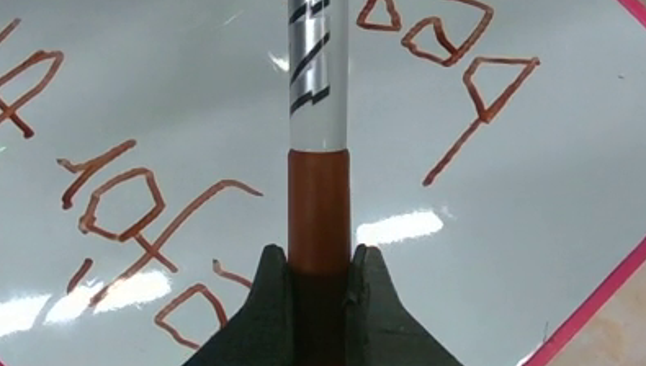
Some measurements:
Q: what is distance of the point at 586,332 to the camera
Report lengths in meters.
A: Somewhere near 0.409 m.
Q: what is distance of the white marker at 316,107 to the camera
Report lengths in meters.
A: Somewhere near 0.118 m.
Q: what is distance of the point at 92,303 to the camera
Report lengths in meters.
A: Somewhere near 0.269 m.
